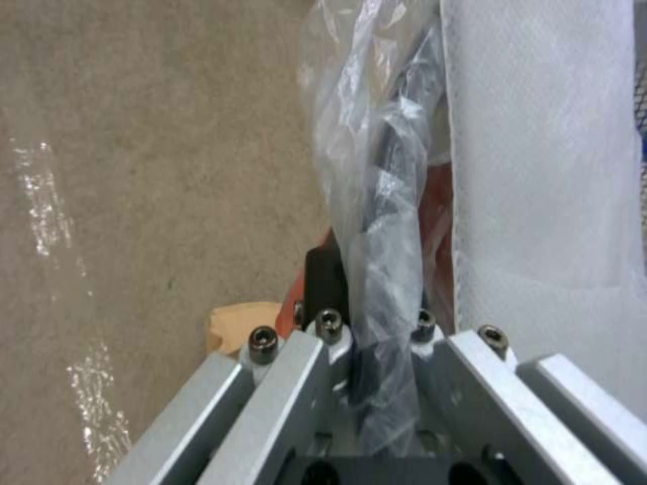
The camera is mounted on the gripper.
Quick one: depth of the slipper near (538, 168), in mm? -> about 101 mm
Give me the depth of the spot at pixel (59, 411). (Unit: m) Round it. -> about 0.37 m
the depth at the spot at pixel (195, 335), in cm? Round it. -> about 43 cm
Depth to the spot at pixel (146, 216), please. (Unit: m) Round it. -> about 0.46 m
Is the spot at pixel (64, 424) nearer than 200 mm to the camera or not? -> no
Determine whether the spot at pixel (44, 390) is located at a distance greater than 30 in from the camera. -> no
